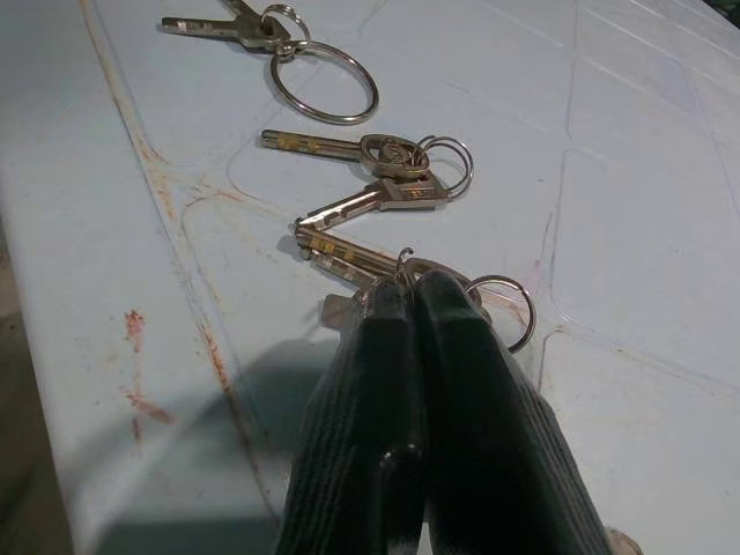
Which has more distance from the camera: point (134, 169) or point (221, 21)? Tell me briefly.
Point (221, 21), by depth.
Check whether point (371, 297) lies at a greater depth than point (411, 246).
Nope.
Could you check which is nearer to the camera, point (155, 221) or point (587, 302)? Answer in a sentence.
I'd say point (155, 221).
